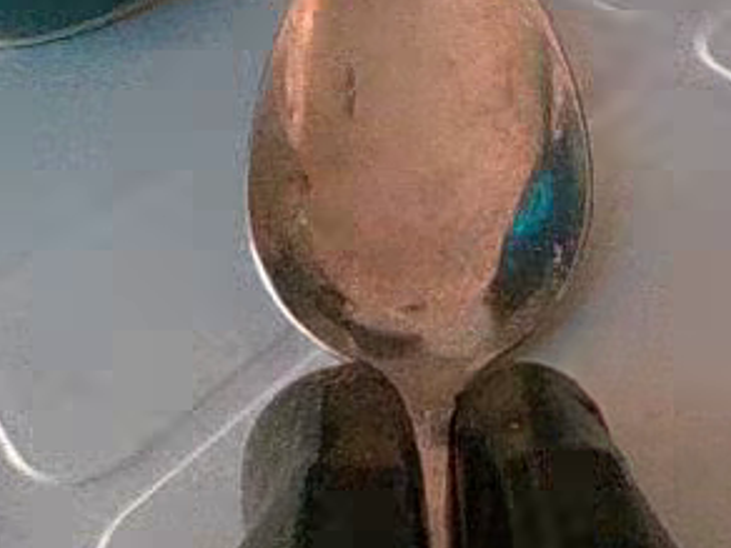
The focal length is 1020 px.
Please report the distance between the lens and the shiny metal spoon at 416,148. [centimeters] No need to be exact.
12 centimeters.
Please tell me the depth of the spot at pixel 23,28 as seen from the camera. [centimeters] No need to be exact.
17 centimeters.
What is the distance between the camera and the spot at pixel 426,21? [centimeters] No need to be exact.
13 centimeters.
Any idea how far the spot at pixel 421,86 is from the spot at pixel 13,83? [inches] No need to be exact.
3 inches.
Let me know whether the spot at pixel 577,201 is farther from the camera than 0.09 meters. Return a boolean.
True
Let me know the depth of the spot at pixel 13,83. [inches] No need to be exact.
7 inches.
